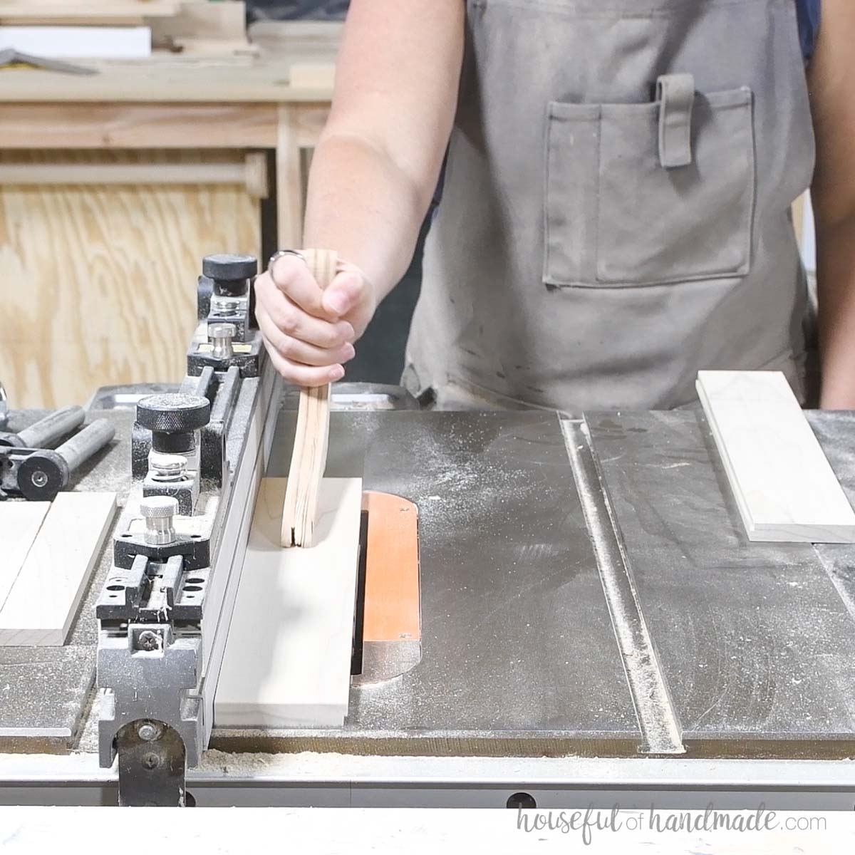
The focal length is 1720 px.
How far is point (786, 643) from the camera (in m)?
1.048
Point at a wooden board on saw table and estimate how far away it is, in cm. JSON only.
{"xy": [294, 616], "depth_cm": 106.6}
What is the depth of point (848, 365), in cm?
155.7
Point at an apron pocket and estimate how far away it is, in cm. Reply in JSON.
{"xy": [648, 194], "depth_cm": 147.4}
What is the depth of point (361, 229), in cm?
131.7
